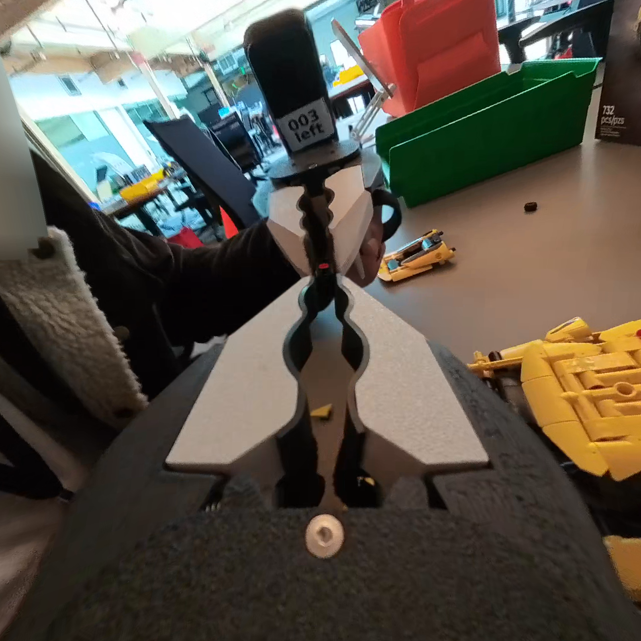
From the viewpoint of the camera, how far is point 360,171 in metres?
0.21

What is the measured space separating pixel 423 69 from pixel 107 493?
112.7cm

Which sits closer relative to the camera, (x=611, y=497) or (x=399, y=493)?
(x=399, y=493)

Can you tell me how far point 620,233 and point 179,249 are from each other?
0.47 metres

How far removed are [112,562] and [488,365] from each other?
0.620ft

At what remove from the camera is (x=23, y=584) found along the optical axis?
9.80 inches

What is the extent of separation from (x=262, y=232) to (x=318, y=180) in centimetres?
11.9

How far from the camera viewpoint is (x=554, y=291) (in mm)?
278

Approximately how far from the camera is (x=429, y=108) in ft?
1.95

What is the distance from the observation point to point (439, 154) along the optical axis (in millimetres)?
467

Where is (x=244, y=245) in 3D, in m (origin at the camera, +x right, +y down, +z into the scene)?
(-0.083, -0.083, 0.355)

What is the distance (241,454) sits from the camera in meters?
0.07

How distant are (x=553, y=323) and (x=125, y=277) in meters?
0.39

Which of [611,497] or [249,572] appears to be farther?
[611,497]

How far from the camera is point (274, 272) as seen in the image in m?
0.35

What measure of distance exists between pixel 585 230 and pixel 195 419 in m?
0.41

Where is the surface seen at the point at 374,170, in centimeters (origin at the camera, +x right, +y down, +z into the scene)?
(3.4, -9.4, 20.0)

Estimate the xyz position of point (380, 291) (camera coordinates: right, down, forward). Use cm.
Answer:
(7.3, -3.6, 38.8)

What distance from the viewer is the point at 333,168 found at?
0.22 m

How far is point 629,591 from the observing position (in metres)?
0.12
